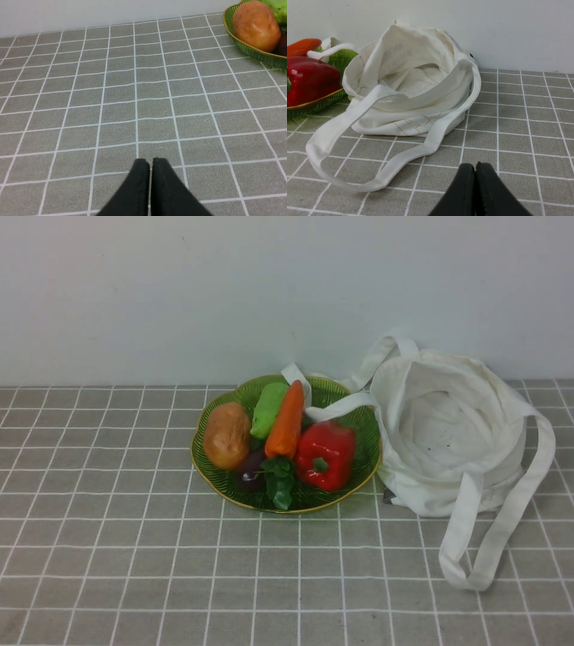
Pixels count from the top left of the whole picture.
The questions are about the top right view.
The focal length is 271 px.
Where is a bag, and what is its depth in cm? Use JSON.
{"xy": [409, 89], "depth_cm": 46.8}
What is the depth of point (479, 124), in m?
0.409
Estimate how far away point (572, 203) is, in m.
0.302
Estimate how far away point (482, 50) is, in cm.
56.7
